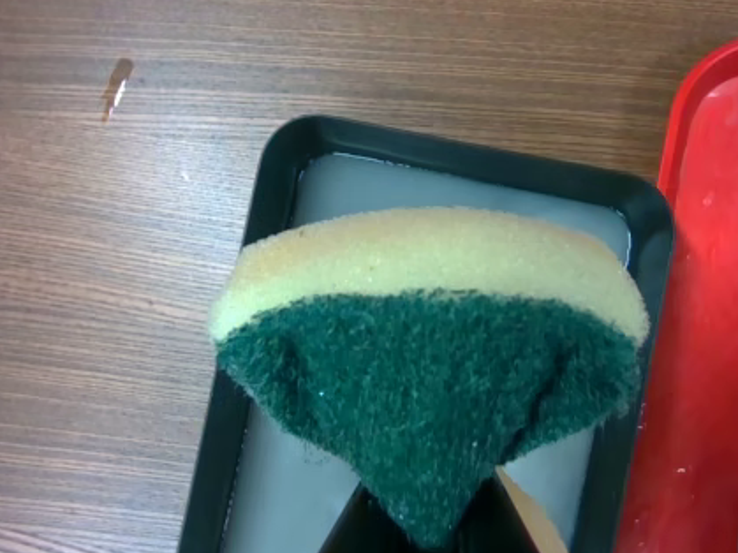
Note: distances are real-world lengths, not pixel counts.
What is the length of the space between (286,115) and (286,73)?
0.075 ft

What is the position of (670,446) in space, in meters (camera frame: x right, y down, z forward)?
(0.148, 0.084, 0.265)

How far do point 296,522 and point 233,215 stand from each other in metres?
0.161

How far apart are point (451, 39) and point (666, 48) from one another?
11.1 cm

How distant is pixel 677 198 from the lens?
269mm

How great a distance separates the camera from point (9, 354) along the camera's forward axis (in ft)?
1.077

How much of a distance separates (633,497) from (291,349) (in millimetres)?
264

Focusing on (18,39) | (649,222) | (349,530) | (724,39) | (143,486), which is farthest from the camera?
(18,39)

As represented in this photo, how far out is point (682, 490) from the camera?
0.865 feet

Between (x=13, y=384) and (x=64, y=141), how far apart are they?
5.26 inches

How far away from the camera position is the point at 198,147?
316 mm

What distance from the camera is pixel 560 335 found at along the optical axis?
0.060 meters

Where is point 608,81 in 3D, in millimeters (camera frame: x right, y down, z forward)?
(123, -100, 280)

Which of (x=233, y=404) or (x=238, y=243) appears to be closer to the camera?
(x=233, y=404)

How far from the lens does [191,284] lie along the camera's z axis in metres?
0.312

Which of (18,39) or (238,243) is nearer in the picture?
(238,243)

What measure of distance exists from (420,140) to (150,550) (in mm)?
251

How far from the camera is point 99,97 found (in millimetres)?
327

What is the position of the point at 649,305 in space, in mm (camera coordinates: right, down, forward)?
(128, 13, 249)

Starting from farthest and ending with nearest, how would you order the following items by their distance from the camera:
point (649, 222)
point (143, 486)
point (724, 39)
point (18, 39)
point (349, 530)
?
point (18, 39)
point (143, 486)
point (724, 39)
point (649, 222)
point (349, 530)

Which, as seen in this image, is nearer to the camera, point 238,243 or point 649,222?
point 649,222

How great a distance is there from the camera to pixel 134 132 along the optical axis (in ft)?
1.058

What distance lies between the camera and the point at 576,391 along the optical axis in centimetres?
6.7
